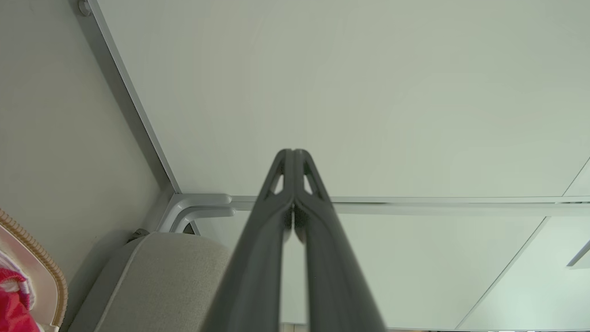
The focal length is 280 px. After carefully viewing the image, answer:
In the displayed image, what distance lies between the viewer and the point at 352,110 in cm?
67.9

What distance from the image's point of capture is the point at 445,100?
643 mm

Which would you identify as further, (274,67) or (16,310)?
(274,67)

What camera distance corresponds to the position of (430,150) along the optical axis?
2.386ft

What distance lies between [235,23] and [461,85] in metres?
0.508

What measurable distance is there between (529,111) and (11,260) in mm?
1007

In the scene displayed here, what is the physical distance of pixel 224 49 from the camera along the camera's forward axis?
1.985 ft

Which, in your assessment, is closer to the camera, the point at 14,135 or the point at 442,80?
the point at 14,135

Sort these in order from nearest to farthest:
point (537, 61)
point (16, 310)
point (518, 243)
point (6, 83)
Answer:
point (16, 310)
point (6, 83)
point (537, 61)
point (518, 243)

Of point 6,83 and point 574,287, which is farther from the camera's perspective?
point 574,287

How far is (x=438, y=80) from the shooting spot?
61.8 cm

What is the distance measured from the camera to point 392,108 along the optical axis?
66.8 cm

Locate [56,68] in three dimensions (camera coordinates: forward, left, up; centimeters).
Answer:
(55.6, 50.9, 20.9)

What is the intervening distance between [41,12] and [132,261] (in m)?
0.578

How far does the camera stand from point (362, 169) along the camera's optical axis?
0.784 m

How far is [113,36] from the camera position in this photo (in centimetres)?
58.8

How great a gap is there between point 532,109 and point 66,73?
1059 mm

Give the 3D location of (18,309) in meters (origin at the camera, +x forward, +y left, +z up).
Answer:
(0.361, 0.392, -0.205)

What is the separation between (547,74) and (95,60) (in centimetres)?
104.8

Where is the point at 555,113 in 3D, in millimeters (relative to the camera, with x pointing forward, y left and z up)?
(636, -604, 121)

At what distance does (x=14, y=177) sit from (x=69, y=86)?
9.32 inches

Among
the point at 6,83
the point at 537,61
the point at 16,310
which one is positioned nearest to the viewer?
the point at 16,310

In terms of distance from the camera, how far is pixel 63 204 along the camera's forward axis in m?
0.560
